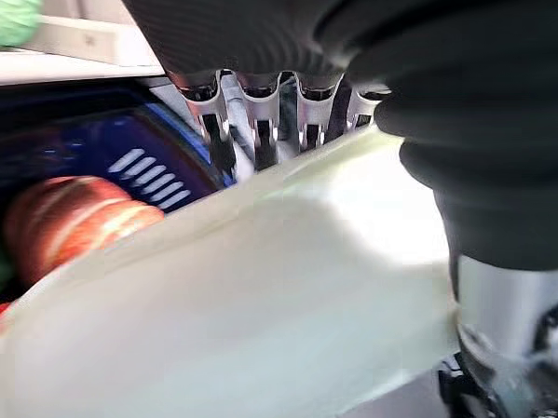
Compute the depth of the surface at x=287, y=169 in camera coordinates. Approximately 12.2cm.
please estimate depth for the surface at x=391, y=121 Approximately 6.1cm.
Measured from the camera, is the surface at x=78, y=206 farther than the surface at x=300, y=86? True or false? True.
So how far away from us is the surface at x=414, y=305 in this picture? Approximately 10.6cm.
